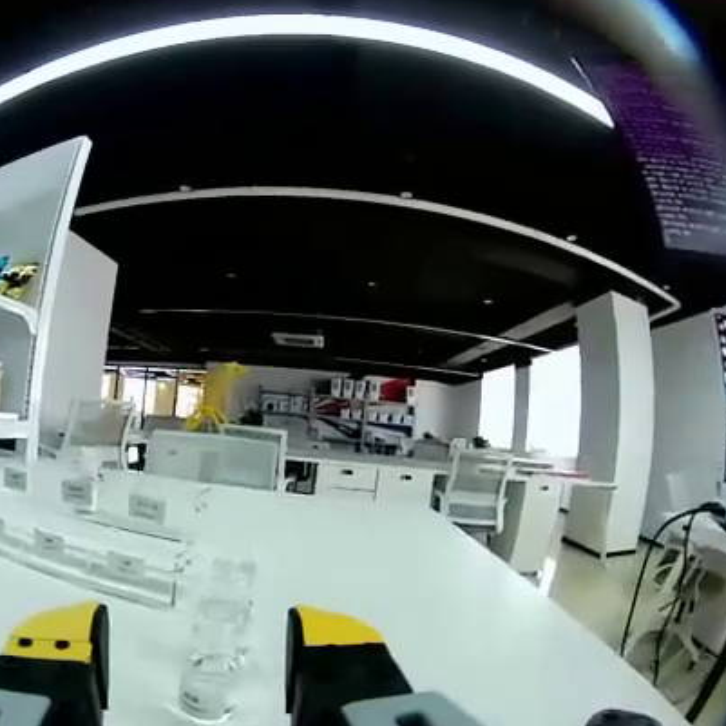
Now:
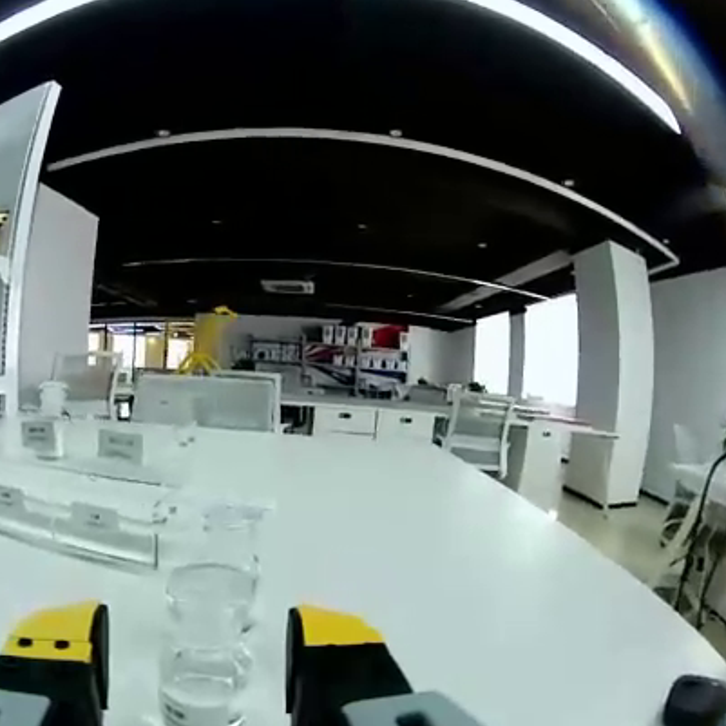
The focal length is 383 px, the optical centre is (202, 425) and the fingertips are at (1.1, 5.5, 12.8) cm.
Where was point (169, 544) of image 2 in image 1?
[185, 588]
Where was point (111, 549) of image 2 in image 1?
[137, 589]
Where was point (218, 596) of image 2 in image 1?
[223, 620]
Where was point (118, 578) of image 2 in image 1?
[141, 611]
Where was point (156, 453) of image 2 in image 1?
[177, 517]
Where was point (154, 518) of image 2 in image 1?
[174, 568]
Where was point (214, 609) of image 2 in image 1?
[219, 628]
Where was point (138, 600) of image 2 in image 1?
[157, 628]
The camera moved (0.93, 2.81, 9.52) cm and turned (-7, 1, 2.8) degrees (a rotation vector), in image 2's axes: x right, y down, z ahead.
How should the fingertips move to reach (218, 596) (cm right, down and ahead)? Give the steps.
Same point in image 1: (223, 620)
Lens distortion: too large to triangulate
Estimated depth ≈ 14.4 cm
Right of the camera ≈ 0.7 cm
Down from the camera ≈ 6.9 cm
From the fingertips = (right, down, depth) - fingertips = (0.7, 6.9, 14.4) - (1.1, 5.5, 12.8) = (-0.4, 1.4, 1.6) cm
Between the fingers? no
